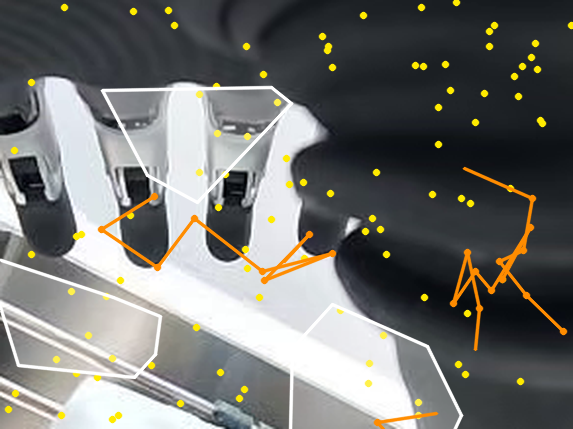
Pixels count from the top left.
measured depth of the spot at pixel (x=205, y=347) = 40.8 centimeters.
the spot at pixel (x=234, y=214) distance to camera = 19.3 centimeters.
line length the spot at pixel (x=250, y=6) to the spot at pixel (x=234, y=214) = 13.1 centimeters.
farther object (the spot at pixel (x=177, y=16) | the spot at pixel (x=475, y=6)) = The spot at pixel (x=177, y=16).
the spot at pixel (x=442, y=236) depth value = 5.9 centimeters.
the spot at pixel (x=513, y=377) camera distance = 6.2 centimeters.
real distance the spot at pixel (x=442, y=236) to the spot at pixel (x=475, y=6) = 2.0 centimeters.
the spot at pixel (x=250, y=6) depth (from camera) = 6.4 centimeters.
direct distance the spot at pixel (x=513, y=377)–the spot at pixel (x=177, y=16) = 5.8 centimeters.
